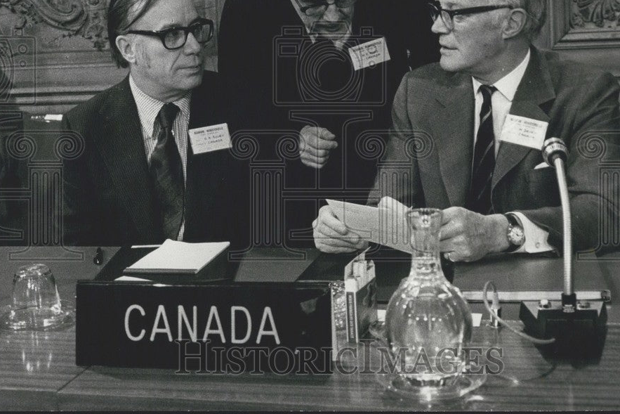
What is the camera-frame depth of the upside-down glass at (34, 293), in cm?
280.1
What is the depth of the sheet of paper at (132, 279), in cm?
269.0
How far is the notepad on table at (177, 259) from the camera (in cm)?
281.7
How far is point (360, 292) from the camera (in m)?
2.67
